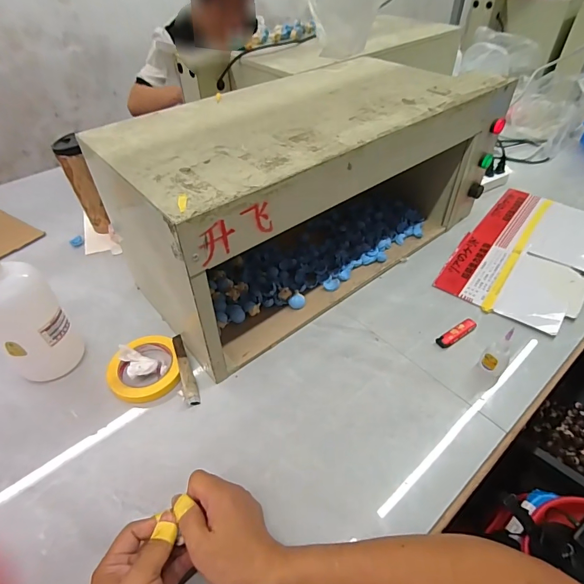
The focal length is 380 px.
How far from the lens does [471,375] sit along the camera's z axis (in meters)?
0.568

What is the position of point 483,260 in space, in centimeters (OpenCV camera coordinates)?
(36.5, -6.1, 73.4)

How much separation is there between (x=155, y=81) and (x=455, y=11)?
3.067 ft

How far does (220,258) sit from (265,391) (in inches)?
8.73

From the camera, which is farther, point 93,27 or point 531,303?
point 93,27

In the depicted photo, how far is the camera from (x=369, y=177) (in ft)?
1.742

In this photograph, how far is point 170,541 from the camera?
368mm

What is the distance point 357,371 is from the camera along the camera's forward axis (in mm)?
568

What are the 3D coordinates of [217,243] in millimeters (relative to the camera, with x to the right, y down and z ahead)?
(-82, -53, 420)

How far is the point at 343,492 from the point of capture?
45.5 cm

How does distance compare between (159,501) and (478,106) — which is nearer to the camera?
(159,501)

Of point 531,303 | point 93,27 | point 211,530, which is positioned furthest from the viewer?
point 93,27

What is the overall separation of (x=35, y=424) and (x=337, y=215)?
0.643 m

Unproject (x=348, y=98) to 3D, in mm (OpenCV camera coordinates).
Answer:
(88, -305, 606)

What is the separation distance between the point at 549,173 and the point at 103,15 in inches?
76.96

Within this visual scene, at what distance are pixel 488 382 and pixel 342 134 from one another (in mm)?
406

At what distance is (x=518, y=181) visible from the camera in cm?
113.4

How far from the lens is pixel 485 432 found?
507 mm

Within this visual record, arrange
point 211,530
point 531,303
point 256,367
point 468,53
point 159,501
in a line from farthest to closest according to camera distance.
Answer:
point 468,53, point 531,303, point 256,367, point 159,501, point 211,530

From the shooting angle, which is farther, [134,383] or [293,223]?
[134,383]

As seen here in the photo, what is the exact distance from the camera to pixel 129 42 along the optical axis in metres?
1.871

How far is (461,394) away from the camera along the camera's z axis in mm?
547

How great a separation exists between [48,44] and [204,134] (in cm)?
172.9
